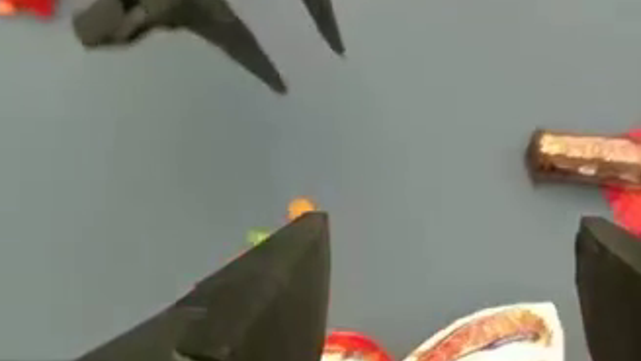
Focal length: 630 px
How much must you move, and which ways, to put your fingers on the red-and-white candy wrapper located at (x=505, y=340)?
Looks like 44 mm to the right, 163 mm down and 172 mm forward.
how far ahead of the gripper tips is the brown candy bar located at (x=597, y=160) along its axis
Looks like 284 mm.
How should I move, left or right, to get my gripper in line with the brown candy bar located at (x=597, y=160)?
Right, I think.
